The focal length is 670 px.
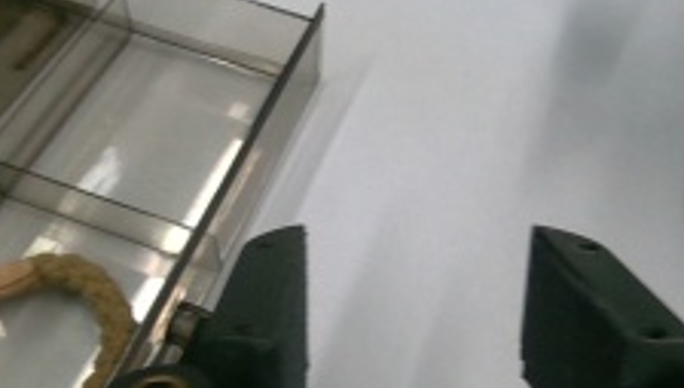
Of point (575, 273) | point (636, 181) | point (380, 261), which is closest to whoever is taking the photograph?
point (575, 273)

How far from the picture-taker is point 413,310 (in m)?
0.179

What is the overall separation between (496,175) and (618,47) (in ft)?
0.261

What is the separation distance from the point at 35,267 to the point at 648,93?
20.2 cm

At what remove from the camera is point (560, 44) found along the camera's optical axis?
9.51 inches

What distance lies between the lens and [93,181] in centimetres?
19.8

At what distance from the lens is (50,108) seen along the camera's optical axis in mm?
212

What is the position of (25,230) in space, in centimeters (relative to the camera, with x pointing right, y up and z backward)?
(-8.8, -1.0, -18.6)

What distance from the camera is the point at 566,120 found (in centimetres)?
22.1

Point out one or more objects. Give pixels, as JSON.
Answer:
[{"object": "rope ring", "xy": [1, 365]}]

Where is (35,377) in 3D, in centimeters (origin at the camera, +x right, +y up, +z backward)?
(-7.6, -4.5, -16.3)

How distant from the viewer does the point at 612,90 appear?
0.230 meters

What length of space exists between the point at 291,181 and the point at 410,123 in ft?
0.147

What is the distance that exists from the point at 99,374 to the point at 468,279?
3.91 inches

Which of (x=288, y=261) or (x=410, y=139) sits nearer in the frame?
(x=288, y=261)

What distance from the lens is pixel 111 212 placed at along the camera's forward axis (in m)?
0.189

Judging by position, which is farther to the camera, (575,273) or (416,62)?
(416,62)

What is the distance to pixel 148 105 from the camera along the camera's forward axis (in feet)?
0.706
